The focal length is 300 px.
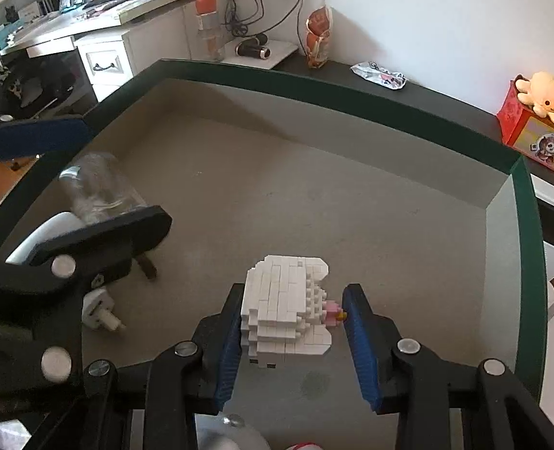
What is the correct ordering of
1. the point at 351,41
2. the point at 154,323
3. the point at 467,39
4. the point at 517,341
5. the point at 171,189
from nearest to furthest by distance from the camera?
1. the point at 517,341
2. the point at 154,323
3. the point at 171,189
4. the point at 467,39
5. the point at 351,41

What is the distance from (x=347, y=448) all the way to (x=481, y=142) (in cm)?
18.2

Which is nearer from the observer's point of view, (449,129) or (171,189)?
(449,129)

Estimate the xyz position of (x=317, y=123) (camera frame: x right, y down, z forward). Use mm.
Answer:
(27, -69, 193)

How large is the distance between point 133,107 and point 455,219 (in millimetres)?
248

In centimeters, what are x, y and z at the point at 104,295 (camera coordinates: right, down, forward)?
(-8.5, 3.5, 12.6)

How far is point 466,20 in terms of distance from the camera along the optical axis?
63.7 cm

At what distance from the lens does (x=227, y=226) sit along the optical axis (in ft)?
0.57

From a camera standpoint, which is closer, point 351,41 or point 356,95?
point 356,95

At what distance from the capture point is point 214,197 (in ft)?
0.61

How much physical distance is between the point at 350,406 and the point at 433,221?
4.82 inches

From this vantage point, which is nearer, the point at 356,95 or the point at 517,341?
the point at 517,341

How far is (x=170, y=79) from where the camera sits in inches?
8.44

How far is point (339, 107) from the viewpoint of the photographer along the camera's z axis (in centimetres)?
17.7

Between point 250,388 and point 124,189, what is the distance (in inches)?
4.84

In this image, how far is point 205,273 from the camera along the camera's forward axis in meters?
0.16

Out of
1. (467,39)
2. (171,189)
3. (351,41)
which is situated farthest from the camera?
(351,41)

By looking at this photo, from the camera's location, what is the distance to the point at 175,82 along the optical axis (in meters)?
0.21

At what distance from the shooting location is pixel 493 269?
0.14 metres

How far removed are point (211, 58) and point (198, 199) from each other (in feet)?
3.07

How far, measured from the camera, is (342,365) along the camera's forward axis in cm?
12.6

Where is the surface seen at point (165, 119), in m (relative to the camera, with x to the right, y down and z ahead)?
(-0.097, -0.090, 0.234)

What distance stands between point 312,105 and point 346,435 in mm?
189
